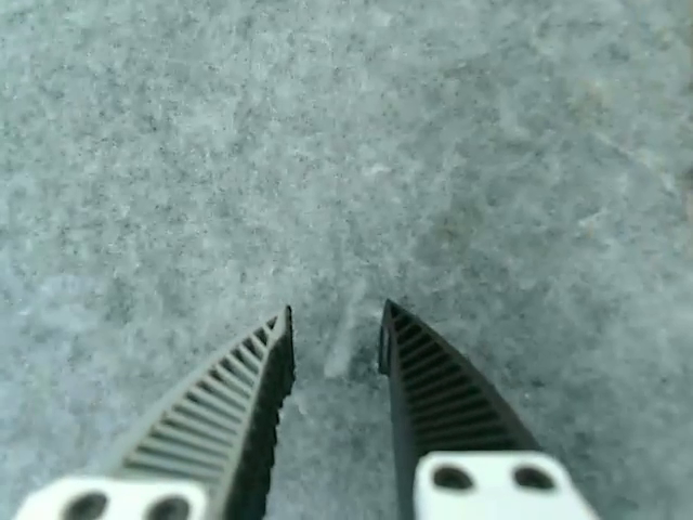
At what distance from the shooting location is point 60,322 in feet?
0.46

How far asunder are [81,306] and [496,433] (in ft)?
0.39

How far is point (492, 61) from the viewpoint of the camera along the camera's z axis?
0.510 feet

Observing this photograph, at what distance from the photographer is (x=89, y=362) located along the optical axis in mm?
139

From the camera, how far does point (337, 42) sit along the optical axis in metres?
0.16

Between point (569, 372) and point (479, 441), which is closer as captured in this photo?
point (479, 441)

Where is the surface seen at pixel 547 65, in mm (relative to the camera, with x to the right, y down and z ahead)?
(64, -62, 155)

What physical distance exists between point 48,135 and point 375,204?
0.10 m

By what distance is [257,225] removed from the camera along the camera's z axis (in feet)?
0.48

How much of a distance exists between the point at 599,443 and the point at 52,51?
0.20 meters

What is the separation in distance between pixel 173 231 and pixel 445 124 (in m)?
0.09

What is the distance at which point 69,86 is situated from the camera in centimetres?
15.4

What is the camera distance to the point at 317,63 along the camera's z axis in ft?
0.51

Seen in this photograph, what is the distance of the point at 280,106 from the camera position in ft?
0.50

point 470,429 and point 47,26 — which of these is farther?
point 47,26

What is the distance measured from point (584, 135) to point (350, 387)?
104 millimetres

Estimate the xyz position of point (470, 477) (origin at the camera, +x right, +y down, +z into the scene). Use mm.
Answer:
(19, 32, 73)

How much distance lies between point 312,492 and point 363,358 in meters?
0.04

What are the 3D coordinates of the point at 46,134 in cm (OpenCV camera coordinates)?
(-9.2, -3.9, 15.1)

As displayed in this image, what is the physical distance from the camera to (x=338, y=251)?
5.68 inches

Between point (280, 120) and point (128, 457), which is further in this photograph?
point (280, 120)
